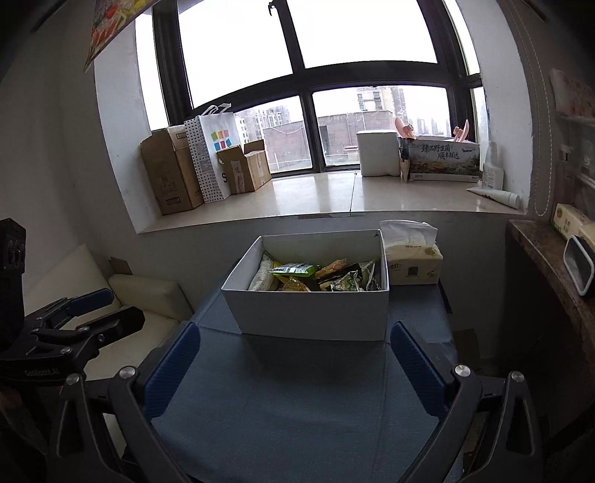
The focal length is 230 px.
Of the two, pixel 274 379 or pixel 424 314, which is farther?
pixel 424 314

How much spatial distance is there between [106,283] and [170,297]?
593 mm

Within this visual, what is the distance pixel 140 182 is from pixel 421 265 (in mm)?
1144

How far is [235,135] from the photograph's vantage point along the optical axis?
1.042m

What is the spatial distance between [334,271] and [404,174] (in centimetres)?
51.4

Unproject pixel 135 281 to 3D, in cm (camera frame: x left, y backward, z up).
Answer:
(83.9, -100.4, -12.6)

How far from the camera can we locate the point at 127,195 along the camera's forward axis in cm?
80.0

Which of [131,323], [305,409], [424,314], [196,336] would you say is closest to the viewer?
[196,336]

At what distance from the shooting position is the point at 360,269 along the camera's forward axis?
43.7 cm

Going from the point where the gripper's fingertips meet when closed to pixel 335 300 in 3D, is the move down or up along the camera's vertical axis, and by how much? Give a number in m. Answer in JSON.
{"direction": "down", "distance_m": 0.030}

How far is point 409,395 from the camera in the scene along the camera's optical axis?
26.8 cm

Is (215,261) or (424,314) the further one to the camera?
(215,261)

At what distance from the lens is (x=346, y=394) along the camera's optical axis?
11.88 inches

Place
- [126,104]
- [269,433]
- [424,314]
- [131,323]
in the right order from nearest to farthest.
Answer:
1. [131,323]
2. [269,433]
3. [424,314]
4. [126,104]

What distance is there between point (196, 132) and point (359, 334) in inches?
37.16

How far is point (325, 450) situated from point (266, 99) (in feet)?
4.149

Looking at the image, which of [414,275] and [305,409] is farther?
[414,275]

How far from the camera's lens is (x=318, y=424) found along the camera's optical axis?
10.47 inches

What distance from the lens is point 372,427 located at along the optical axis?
0.799 feet

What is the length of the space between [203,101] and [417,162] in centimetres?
116.1

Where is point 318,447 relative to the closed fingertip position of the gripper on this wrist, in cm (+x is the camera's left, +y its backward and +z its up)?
(-3.4, -10.5, -22.7)

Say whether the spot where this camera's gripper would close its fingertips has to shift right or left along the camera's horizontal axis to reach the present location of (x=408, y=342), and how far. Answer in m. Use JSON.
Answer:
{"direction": "right", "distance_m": 0.050}

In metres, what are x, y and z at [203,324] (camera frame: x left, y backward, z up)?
(0.212, -0.497, -0.158)

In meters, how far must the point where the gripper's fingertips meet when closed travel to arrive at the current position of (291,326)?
0.287

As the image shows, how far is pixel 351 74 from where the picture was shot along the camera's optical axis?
75.1cm

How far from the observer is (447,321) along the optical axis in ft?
1.191

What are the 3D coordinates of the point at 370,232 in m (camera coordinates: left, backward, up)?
(-0.170, -0.482, 0.055)
